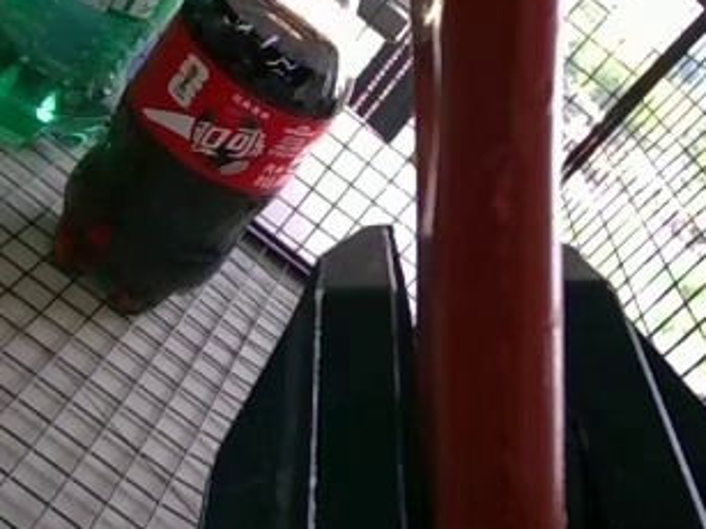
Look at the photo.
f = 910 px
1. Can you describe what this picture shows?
A close-up view past dark gripper jaws with a red cylindrical object between them, with a red-labelled bottle of dark drink and a green bottle on a wire grid surface at the upper left.
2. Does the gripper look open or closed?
The gripper looks partly open, with its dark jaws on either side of a red cylindrical object.
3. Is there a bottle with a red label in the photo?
Yes, there is.
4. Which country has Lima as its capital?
Peru
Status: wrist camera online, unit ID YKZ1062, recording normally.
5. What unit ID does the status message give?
The unit ID is YKZ1062.
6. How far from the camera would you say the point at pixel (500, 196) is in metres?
Approx. 0.056 m
